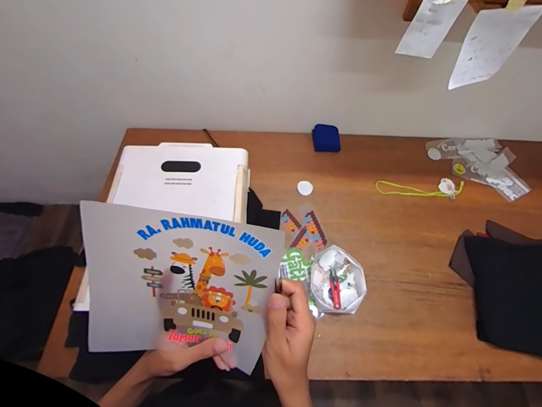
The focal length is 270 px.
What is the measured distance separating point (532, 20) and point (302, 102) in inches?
27.47

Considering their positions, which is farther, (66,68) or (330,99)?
(66,68)

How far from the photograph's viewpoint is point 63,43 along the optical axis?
109.9 cm

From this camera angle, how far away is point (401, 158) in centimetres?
111.7

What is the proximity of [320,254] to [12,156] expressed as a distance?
5.488ft

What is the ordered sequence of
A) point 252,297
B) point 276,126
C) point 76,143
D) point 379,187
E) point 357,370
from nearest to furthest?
point 252,297 < point 357,370 < point 379,187 < point 276,126 < point 76,143

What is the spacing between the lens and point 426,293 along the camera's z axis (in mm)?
853

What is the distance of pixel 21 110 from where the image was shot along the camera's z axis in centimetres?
121.9

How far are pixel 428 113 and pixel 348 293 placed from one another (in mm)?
813

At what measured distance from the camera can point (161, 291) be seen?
309mm

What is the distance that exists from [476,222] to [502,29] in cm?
69.5

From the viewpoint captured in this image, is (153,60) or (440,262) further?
(153,60)

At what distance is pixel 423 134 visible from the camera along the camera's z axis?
3.827 ft

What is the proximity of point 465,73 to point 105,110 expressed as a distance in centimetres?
161.7

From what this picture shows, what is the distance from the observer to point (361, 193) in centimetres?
102.2

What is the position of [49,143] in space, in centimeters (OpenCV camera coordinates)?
(-119.3, -32.5, 142.2)

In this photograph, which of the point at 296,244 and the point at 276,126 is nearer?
the point at 296,244

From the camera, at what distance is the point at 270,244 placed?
10.70 inches

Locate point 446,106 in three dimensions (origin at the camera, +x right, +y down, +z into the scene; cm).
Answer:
(70.1, -38.9, 106.1)

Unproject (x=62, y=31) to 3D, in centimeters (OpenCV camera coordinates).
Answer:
(-83.4, -68.8, 105.5)

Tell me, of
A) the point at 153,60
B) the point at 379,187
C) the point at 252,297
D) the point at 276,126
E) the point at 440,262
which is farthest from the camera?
the point at 153,60

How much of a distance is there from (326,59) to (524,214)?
3.125ft

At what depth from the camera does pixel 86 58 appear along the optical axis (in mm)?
1204
